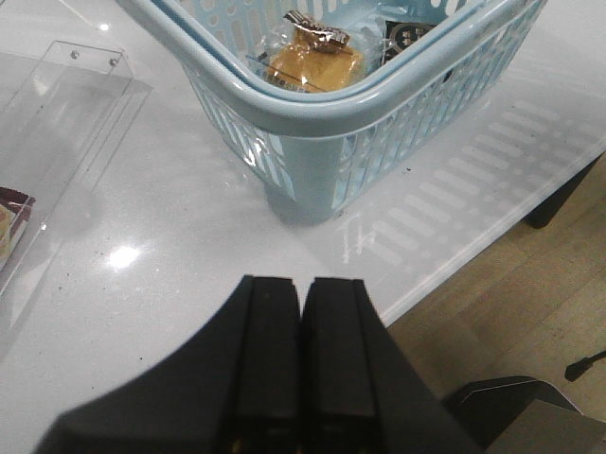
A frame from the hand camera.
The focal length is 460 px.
The straight-line distance between the surface at (490, 45) and the surface at (587, 388) is 1050 mm.
The distance between the camera and the surface at (301, 136) comes out to 238 mm.
Given the surface at (211, 232) and the surface at (490, 45), the farther one from the lens is the surface at (211, 232).
Between the surface at (330, 323) and the surface at (587, 388), the greater distance from the camera belongs to the surface at (587, 388).
